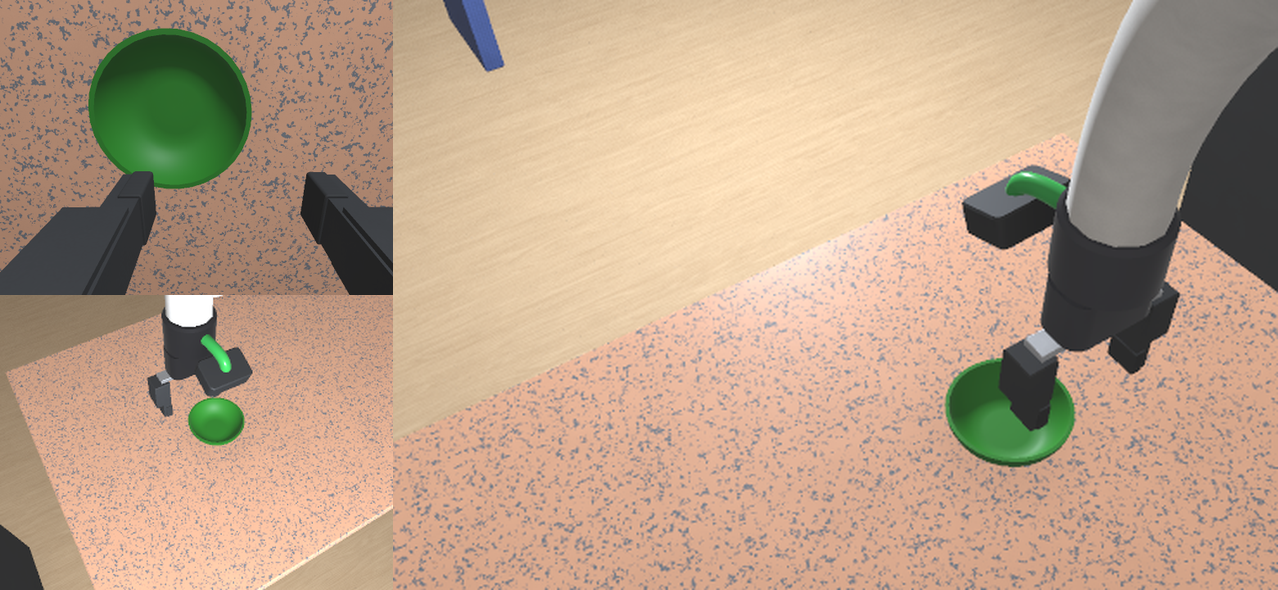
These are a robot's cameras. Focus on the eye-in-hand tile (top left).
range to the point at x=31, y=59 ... 16.7 cm
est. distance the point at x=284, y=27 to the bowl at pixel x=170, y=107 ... 8.9 cm
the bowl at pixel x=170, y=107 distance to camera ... 17.0 cm
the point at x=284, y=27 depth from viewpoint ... 15.6 cm
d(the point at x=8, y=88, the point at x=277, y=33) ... 17.6 cm
